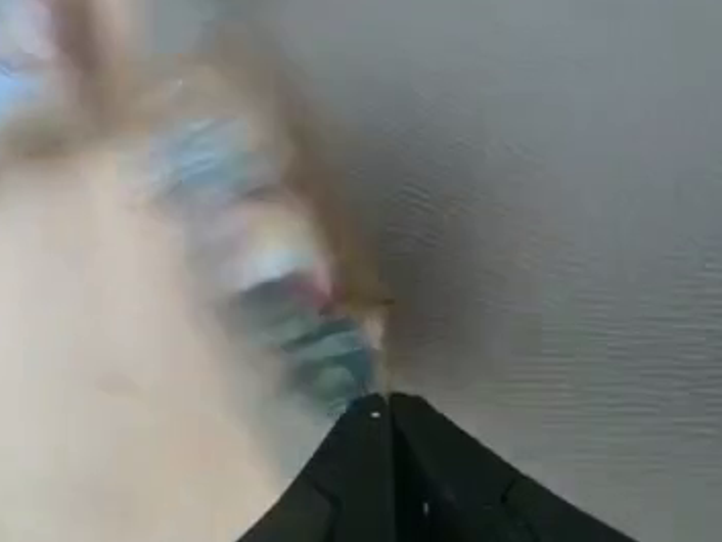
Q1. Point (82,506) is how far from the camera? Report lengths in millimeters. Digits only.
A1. 178

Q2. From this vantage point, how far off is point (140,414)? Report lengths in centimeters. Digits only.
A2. 16.7

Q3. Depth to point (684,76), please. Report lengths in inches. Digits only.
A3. 4.2

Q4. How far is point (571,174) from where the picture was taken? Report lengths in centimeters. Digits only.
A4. 11.6

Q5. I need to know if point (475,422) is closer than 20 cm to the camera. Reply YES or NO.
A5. YES

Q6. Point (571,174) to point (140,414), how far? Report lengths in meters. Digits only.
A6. 0.119

